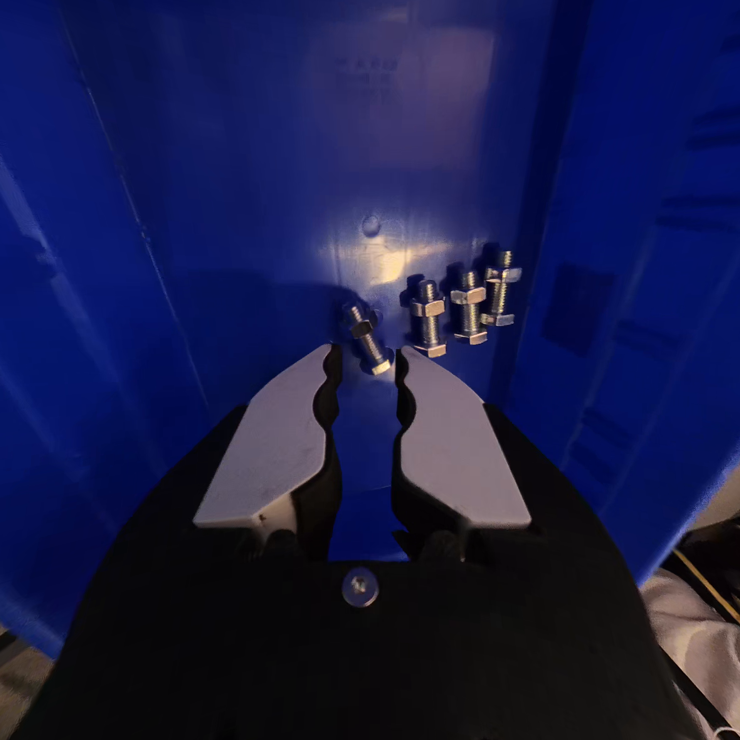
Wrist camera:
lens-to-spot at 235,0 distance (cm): 9.9
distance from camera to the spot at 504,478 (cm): 7.2
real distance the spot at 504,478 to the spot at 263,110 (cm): 14.4
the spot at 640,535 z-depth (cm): 14.3
